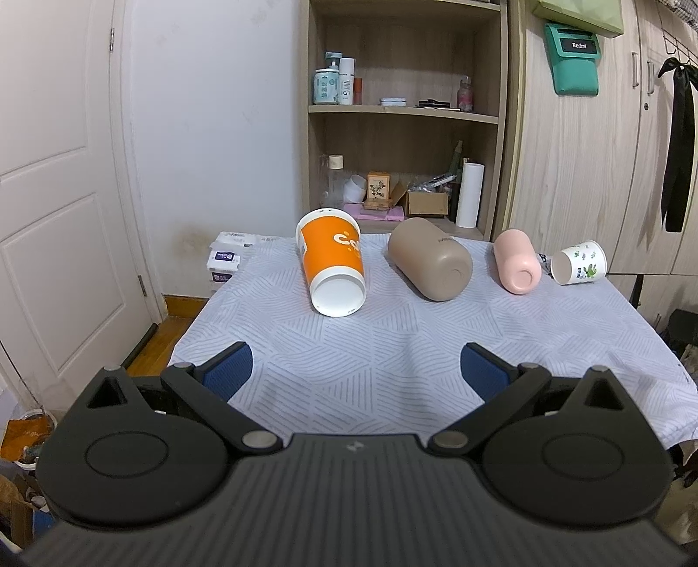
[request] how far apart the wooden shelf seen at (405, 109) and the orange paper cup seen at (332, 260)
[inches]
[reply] 20.4
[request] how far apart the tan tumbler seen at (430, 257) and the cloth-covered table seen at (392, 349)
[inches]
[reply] 4.4
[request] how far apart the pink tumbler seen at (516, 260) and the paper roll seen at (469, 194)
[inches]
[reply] 19.1
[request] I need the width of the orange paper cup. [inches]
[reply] 2.7
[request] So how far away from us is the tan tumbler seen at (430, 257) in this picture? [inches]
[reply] 14.1
